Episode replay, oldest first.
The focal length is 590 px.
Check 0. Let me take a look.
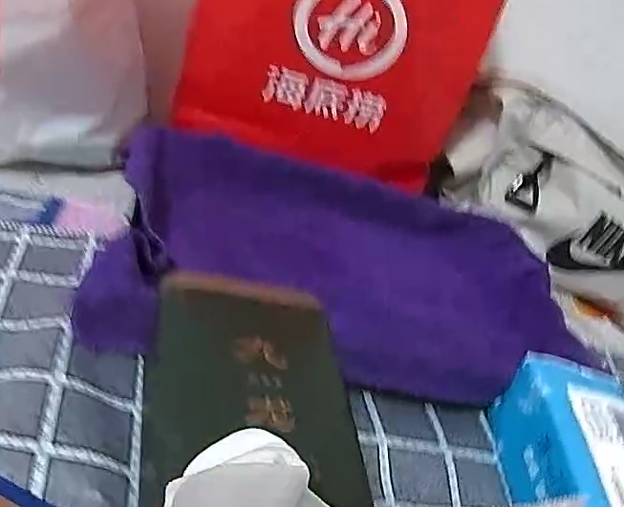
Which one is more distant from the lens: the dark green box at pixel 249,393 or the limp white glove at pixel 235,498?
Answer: the dark green box
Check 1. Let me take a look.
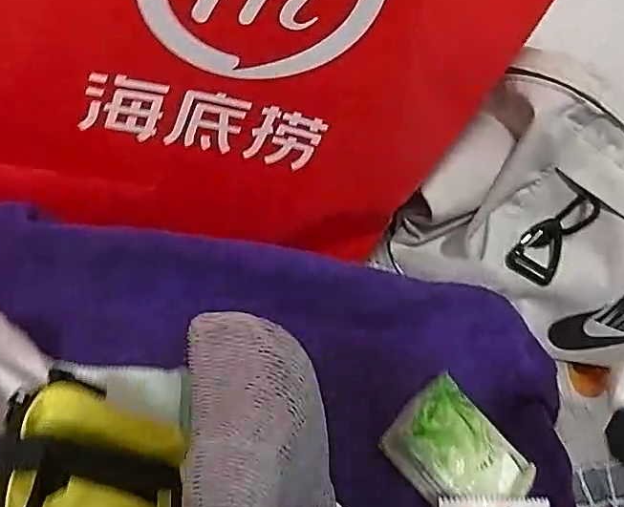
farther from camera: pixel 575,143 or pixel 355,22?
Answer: pixel 575,143
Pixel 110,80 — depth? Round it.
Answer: approx. 20 cm
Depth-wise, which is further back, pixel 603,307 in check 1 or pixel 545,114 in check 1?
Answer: pixel 603,307 in check 1
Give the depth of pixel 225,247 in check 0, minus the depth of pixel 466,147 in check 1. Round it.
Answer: 7 cm
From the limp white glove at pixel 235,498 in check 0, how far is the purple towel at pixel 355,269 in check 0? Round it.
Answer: approx. 33 cm
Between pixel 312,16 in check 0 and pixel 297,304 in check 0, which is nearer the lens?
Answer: pixel 297,304 in check 0
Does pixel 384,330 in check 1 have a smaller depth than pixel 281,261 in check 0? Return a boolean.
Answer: true
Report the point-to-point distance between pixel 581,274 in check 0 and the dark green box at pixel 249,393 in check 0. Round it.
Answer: approx. 46 cm
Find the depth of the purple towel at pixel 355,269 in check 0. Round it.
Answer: approx. 43 cm
